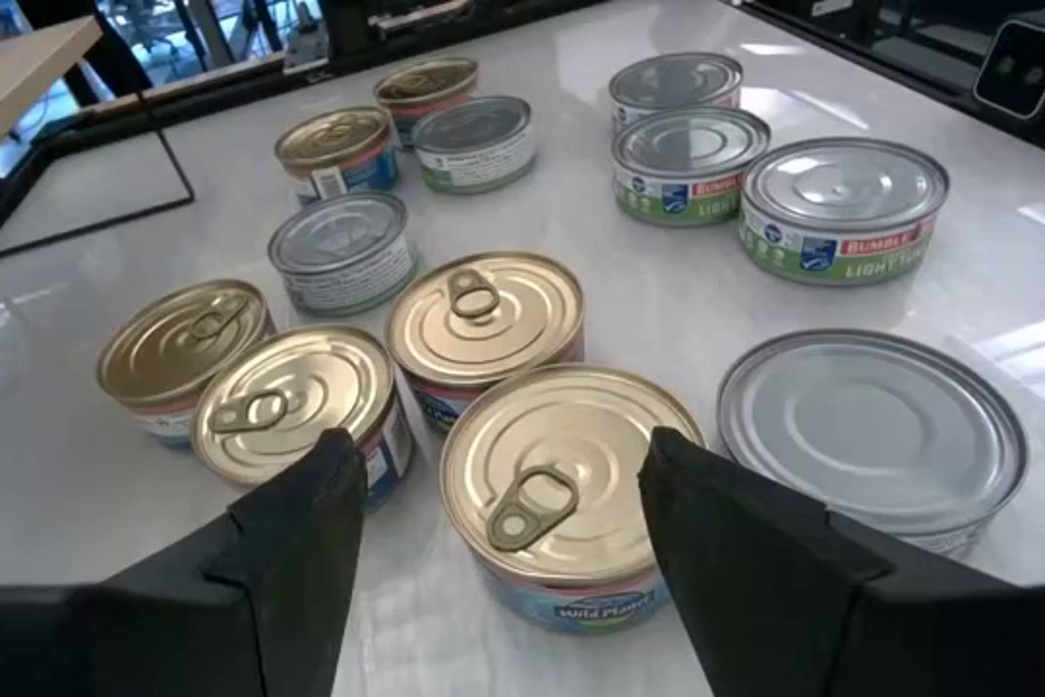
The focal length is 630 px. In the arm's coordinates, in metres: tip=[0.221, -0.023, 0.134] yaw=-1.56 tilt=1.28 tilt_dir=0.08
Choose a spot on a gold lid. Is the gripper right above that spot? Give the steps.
Gold lid: pixel (546, 444)
Spot straight below the gripper: below the picture
Gap right in the picture ≈ 0.008 m
Gap up in the picture ≈ 0.077 m
Picture right, in the arm's axes = (cos(yaw), sin(yaw)) = (cos(-1.56), sin(-1.56)) = (0.011, -1.000)
Picture up, in the arm's axes = (-sin(yaw), cos(yaw)) = (1.000, 0.011)
Move = gap right · picture right + gap up · picture up = 0.008 · (0.011, -1.000) + 0.077 · (1.000, 0.011) = (0.077, -0.007) m
Target = tip + move = (0.221, -0.023) + (0.077, -0.007) = (0.298, -0.030) m
Distance to move = √(0.077² + (-0.007)²) = 0.077 m
Lined up (within 0.02 m)? 0.077 ≥ 0.02, so no
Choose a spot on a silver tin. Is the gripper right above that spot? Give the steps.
Silver tin: pixel (856, 415)
Spot straight below the gripper: below the picture
Gap right in the picture ≈ 0.112 m
Gap up in the picture ≈ 0.080 m
Picture right, in the arm's axes = (cos(yaw), sin(yaw)) = (cos(-1.56), sin(-1.56)) = (0.011, -1.000)
Picture up, in the arm's axes = (-sin(yaw), cos(yaw)) = (1.000, 0.011)
Move = gap right · picture right + gap up · picture up = 0.112 · (0.011, -1.000) + 0.080 · (1.000, 0.011) = (0.081, -0.111) m
Target = tip + move = (0.221, -0.023) + (0.081, -0.111) = (0.302, -0.134) m
Distance to move = √(0.081² + (-0.111)²) = 0.137 m
Lined up (within 0.02 m)? 0.137 ≥ 0.02, so no
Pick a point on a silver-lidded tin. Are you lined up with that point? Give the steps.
Silver-lidded tin: pixel (341, 248)
Spot straight below the gripper: below the picture
Gap right in the picture ≈ -0.085 m
Gap up in the picture ≈ 0.244 m
Picture right, in the arm's axes = (cos(yaw), sin(yaw)) = (cos(-1.56), sin(-1.56)) = (0.011, -1.000)
Picture up, in the arm's axes = (-sin(yaw), cos(yaw)) = (1.000, 0.011)
Move = gap right · picture right + gap up · picture up = -0.085 · (0.011, -1.000) + 0.244 · (1.000, 0.011) = (0.243, 0.088) m
Target = tip + move = (0.221, -0.023) + (0.243, 0.088) = (0.464, 0.065) m
Distance to move = √(0.243² + 0.088²) = 0.258 m
Lined up (within 0.02 m)? 0.258 ≥ 0.02, so no
